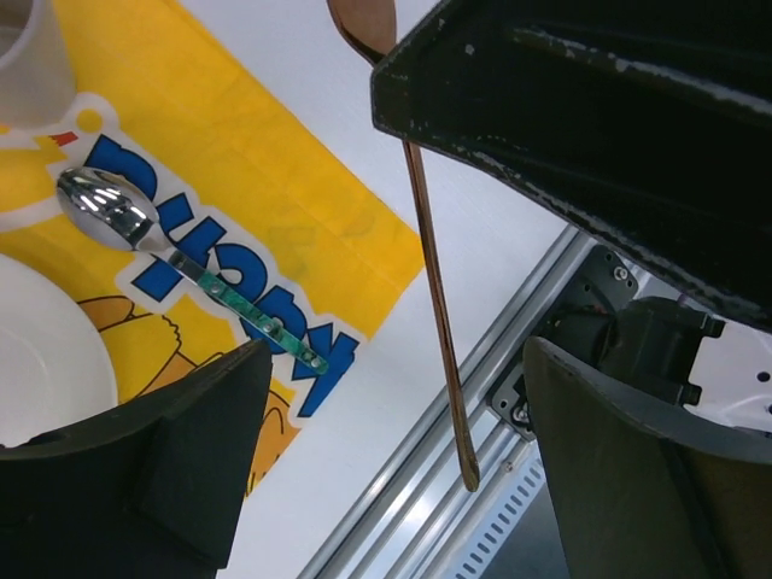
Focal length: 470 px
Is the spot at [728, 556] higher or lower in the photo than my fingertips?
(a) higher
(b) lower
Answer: (b) lower
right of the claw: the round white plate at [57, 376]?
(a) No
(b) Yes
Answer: (a) No
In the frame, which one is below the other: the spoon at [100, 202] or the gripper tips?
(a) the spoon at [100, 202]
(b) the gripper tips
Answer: (b) the gripper tips
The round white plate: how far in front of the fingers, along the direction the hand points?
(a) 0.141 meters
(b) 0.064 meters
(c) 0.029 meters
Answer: (b) 0.064 meters
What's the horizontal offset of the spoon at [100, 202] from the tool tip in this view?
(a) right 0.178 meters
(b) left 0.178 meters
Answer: (b) left 0.178 meters
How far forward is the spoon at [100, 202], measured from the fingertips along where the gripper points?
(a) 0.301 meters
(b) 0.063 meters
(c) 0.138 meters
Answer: (c) 0.138 meters
